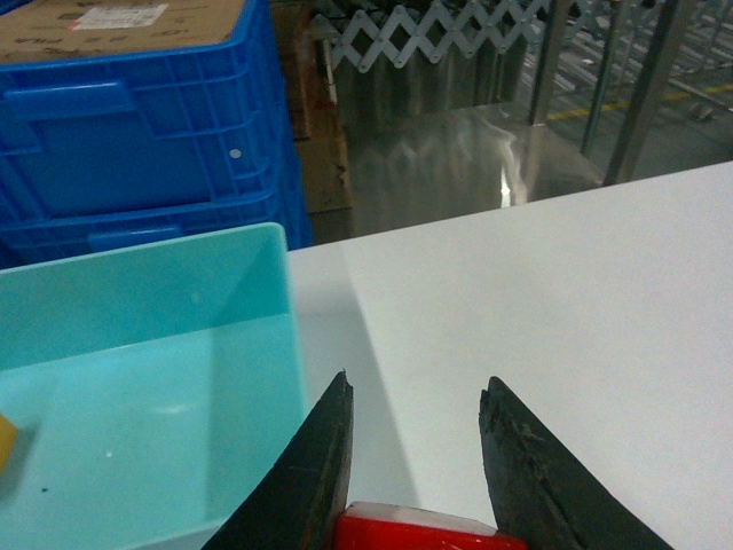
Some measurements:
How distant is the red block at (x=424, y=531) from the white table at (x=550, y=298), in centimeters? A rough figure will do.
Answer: ~41 cm
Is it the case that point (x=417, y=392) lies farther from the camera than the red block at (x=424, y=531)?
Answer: yes
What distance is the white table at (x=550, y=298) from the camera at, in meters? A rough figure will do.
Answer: ~0.45 m
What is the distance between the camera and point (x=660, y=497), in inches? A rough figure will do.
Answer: ~12 in
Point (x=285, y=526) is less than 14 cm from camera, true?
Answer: yes
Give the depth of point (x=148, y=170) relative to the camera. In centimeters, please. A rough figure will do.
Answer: ~48 cm
